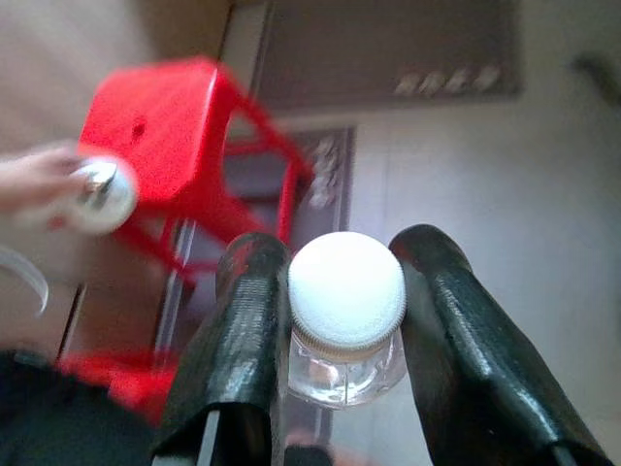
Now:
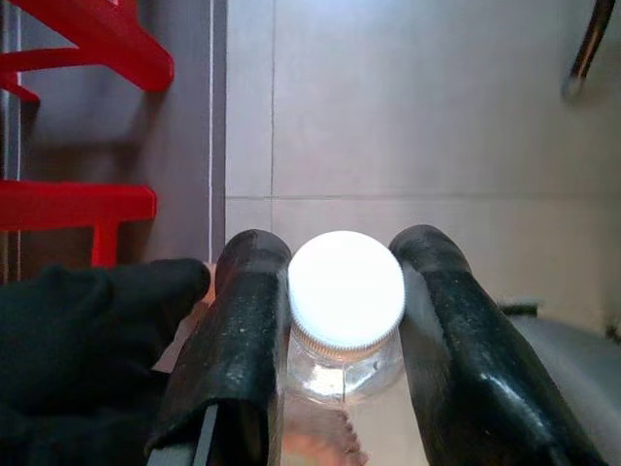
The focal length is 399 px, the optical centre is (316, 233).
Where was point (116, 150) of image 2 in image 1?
hidden
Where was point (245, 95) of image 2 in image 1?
hidden
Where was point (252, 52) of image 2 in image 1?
hidden
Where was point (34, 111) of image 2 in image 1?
[189, 297]
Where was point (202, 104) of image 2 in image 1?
hidden
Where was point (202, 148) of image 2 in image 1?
hidden
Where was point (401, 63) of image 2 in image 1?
hidden
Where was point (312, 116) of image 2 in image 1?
hidden
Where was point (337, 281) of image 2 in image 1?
moved
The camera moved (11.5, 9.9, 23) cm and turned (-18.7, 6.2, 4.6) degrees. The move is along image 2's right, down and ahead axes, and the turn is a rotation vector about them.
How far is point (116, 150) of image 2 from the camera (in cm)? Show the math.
Same point in image 1: hidden, so can't triangulate
Depth by eye ≈ 77.4 cm
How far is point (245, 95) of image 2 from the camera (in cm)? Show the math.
Same point in image 1: hidden, so can't triangulate
Depth by eye ≈ 72.9 cm
